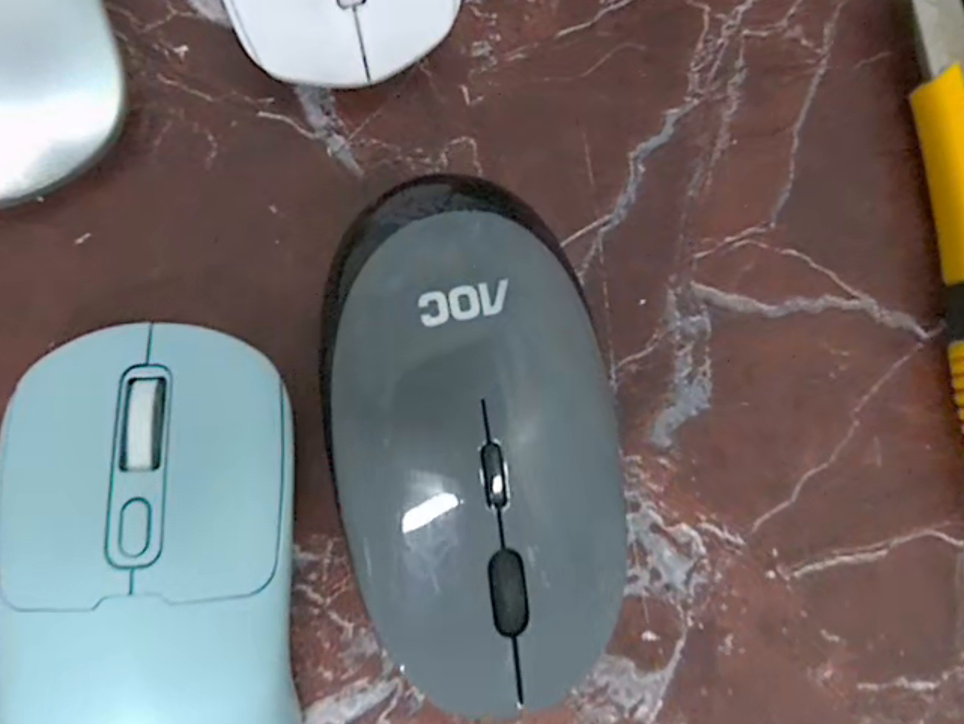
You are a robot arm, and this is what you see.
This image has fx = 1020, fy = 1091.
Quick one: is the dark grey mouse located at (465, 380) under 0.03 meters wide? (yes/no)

No

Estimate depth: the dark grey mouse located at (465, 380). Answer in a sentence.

Along the camera's viewing axis, the dark grey mouse located at (465, 380) is 206 millimeters out.

